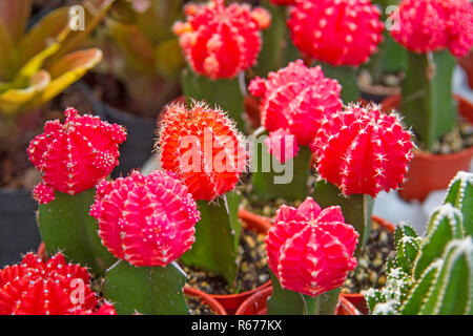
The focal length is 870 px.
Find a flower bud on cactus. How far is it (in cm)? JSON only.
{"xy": [145, 217], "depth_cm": 30.9}
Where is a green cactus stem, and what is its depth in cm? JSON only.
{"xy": [429, 96], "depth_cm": 49.0}
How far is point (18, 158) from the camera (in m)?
0.523
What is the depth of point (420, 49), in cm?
46.9
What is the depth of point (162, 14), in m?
0.547
